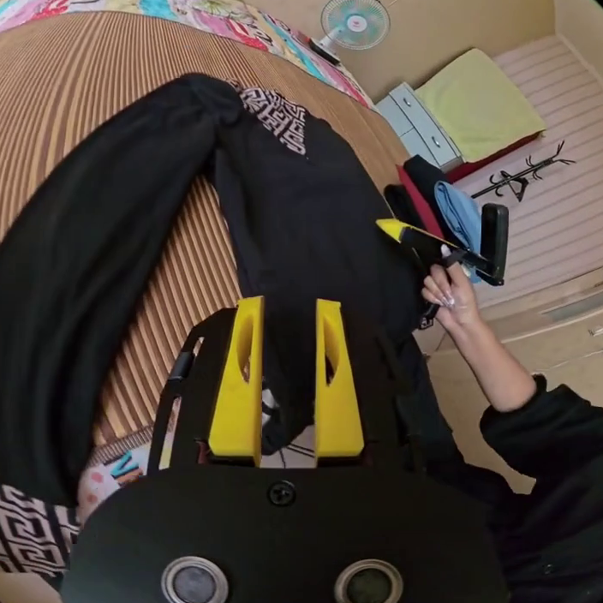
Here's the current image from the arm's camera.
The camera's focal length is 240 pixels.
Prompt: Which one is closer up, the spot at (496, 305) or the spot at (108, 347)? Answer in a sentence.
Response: Of the spot at (108, 347) and the spot at (496, 305), the one nearer the lens is the spot at (108, 347).

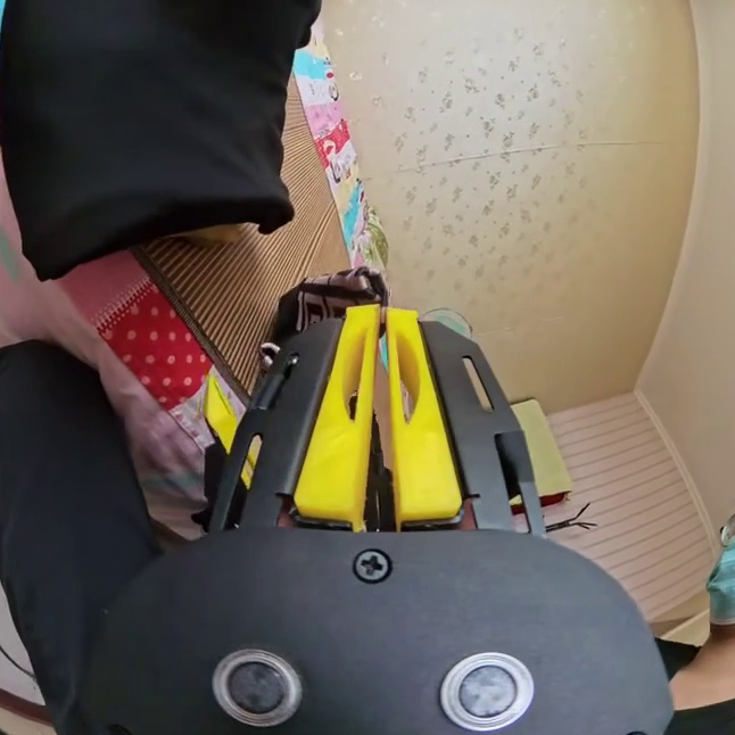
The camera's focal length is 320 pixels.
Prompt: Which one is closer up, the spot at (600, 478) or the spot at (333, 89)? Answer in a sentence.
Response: Of the spot at (333, 89) and the spot at (600, 478), the one nearer the lens is the spot at (333, 89).

